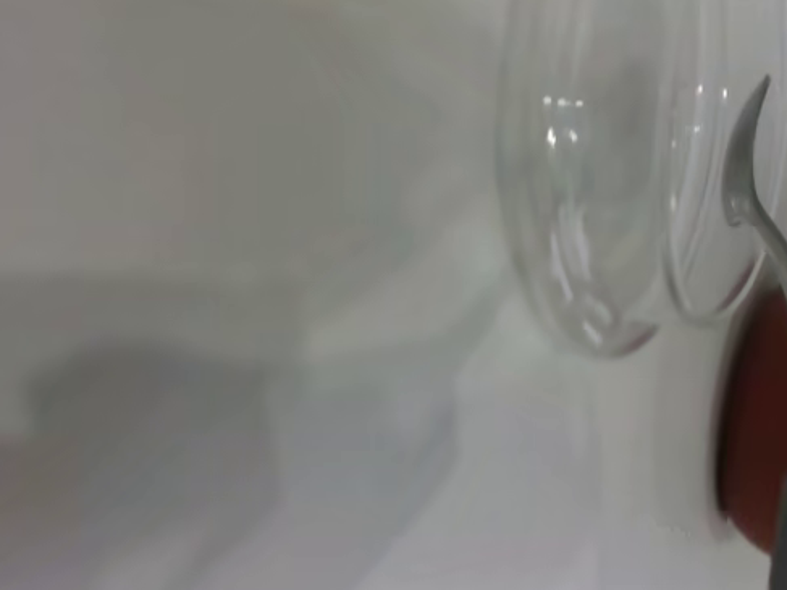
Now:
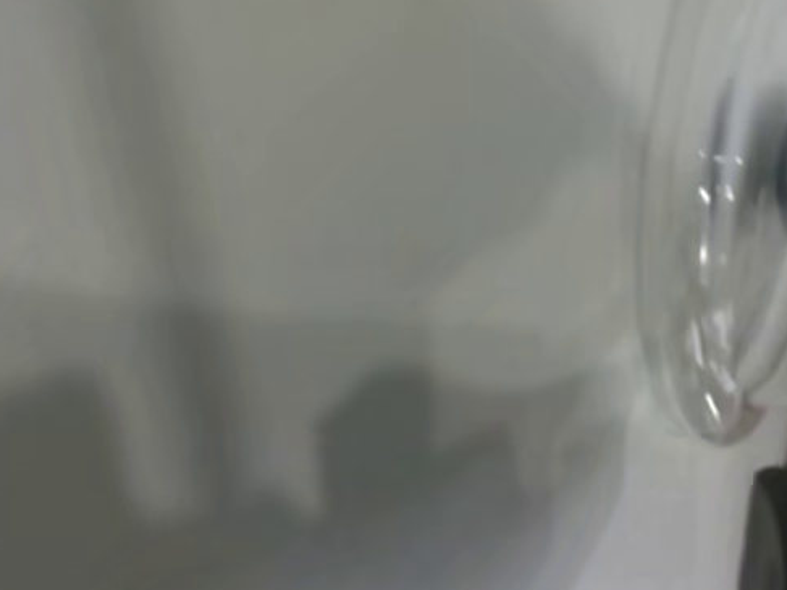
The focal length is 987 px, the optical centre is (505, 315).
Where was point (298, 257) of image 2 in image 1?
[197, 189]
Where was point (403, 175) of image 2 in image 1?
[285, 126]
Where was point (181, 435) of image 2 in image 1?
[111, 317]
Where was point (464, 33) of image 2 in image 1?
[332, 13]
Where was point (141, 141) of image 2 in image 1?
[64, 102]
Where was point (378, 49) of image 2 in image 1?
[254, 29]
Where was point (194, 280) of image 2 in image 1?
[112, 203]
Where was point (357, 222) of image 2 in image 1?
[247, 162]
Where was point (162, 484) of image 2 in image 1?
[99, 351]
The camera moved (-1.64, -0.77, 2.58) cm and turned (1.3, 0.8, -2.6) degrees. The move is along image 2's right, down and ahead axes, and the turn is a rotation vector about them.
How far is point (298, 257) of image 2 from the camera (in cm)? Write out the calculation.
Same point in image 1: (197, 189)
Lens distortion: small
With the camera's turn undone = (197, 189) rotated by (-1.3, -0.8, 2.6) degrees = (188, 197)
Disparity in x = 188 - 298 = -110 px
Pixels from centre = 188 - 505 = -317 px
Depth = (focal length * move right - pixels from centre * move ahead) / disparity = (987 * (-1.64) - (-317) * 2.58) / (-110) = (-1618.68 - (-817.86)) / (-110) = -800.82 / (-110) = 7.3 cm
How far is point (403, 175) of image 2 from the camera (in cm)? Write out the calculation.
Same point in image 1: (285, 126)
Lens distortion: small
With the camera's turn undone = (285, 126) rotated by (-1.3, -0.8, 2.6) degrees = (280, 138)
Disparity in x = 280 - 403 = -123 px
Pixels from centre = 280 - 505 = -225 px
Depth = (focal length * move right - pixels from centre * move ahead) / disparity = (987 * (-1.64) - (-225) * 2.58) / (-123) = (-1618.68 - (-580.5)) / (-123) = -1038.18 / (-123) = 8.4 cm
